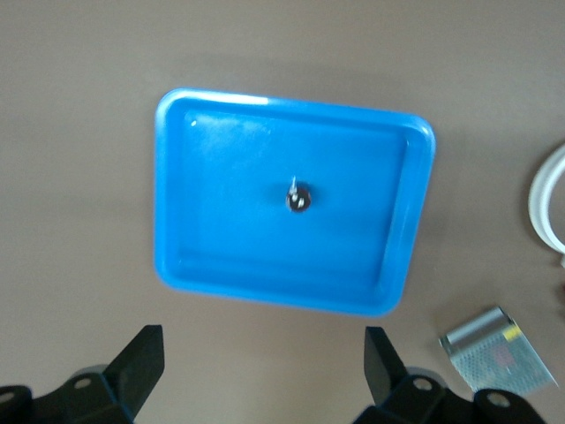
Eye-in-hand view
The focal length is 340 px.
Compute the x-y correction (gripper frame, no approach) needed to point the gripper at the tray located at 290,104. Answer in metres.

right 0.016 m, up 0.170 m

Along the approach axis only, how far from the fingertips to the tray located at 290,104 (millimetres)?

about 247 mm

